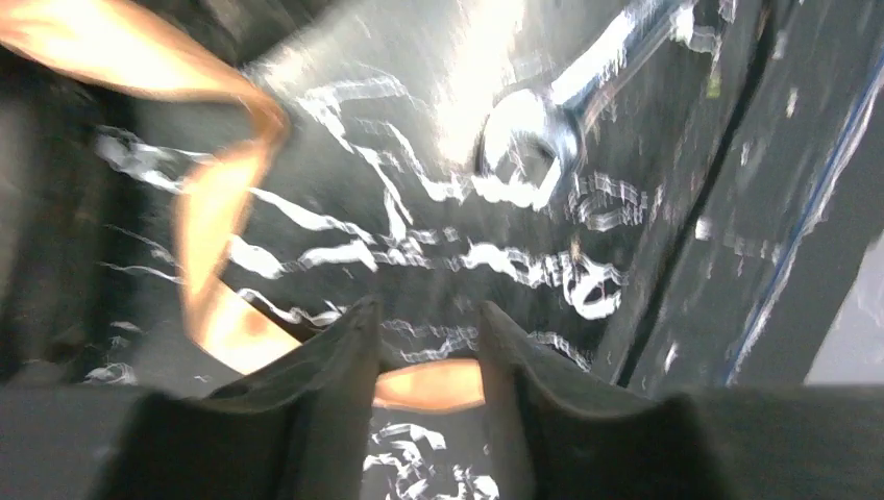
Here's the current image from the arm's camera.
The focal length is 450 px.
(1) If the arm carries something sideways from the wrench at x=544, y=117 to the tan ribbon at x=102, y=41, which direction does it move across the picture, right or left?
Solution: left
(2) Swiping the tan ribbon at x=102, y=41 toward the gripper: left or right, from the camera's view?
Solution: right
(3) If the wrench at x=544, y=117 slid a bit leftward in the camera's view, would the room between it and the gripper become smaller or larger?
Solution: smaller
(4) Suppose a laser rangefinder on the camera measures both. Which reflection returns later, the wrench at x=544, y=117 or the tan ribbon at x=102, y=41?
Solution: the wrench
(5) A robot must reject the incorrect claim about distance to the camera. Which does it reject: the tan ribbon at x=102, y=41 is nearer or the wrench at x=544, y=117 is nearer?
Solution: the wrench is nearer
